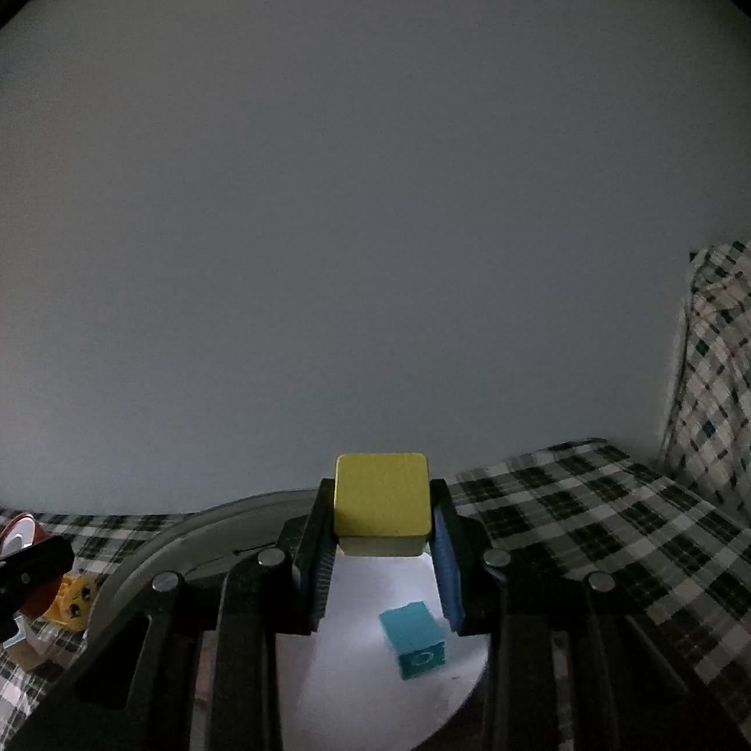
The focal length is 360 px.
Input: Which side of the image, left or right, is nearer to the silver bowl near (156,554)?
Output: left
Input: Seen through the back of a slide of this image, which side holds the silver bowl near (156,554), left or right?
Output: right
